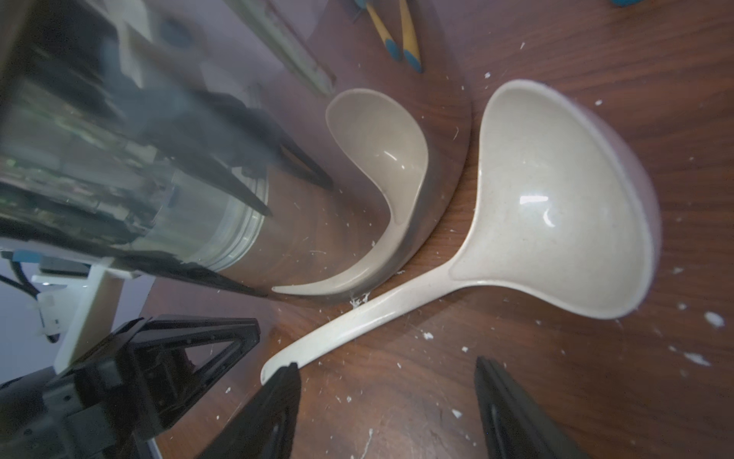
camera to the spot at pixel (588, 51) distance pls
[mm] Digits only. 151
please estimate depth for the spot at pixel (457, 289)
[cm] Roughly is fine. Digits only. 15
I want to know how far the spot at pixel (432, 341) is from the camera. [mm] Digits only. 148
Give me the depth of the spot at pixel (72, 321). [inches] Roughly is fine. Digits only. 6
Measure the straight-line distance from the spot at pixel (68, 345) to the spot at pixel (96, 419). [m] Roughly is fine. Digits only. 0.04
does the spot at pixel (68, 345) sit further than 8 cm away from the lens yes
